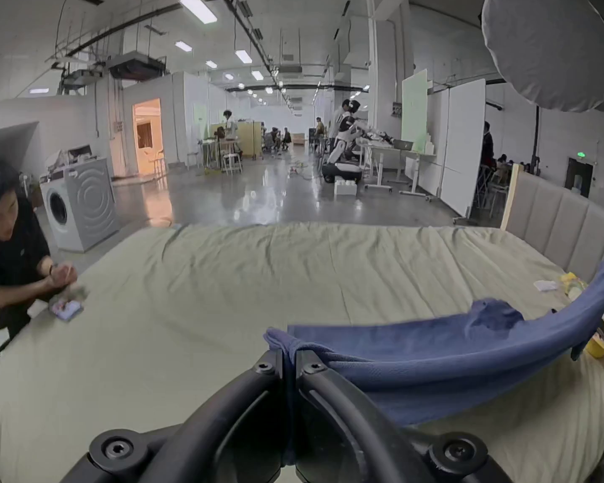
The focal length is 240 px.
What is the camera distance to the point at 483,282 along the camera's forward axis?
62.6 centimetres

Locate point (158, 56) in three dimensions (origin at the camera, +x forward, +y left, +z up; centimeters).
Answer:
(462.7, 395.4, 533.2)

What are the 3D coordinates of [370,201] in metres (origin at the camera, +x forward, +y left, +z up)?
(3.226, -0.961, 0.556)

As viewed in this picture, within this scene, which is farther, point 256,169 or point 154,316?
point 256,169

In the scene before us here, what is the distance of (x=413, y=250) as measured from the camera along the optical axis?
2.713 feet

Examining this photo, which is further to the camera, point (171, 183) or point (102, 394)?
point (171, 183)

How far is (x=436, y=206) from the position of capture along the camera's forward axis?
322.2 centimetres

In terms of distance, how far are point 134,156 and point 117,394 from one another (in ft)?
24.766

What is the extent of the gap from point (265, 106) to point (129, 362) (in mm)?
7453

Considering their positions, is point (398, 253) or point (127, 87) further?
point (127, 87)

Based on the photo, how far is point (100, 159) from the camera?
1.701 m

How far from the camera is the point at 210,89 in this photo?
6129mm

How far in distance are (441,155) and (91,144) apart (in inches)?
330.08

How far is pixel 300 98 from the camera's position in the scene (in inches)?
248.45

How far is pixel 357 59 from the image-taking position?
217.15 inches

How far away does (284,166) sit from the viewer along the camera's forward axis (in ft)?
19.002

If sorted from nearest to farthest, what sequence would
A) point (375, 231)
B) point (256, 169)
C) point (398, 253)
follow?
point (398, 253), point (375, 231), point (256, 169)

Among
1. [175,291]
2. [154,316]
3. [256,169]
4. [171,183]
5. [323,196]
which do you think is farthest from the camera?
[256,169]

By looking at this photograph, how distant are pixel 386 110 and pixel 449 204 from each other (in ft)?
10.795

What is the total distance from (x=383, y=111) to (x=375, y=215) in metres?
3.818

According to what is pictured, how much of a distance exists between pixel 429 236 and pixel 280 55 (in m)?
7.692

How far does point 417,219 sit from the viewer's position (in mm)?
2658

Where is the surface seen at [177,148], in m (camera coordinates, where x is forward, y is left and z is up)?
(5.816, 3.459, 2.661)
